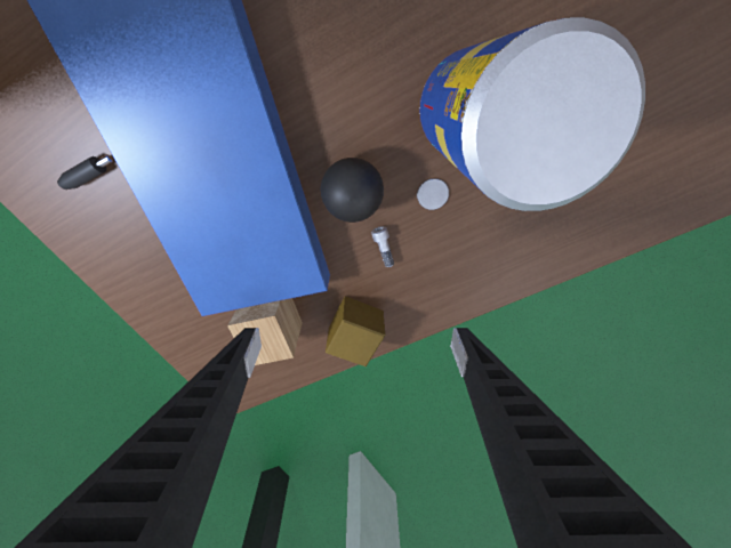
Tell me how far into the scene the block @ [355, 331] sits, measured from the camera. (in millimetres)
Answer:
279 millimetres.
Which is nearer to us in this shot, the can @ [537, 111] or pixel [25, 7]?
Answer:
The can @ [537, 111].
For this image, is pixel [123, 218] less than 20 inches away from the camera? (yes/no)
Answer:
Yes.
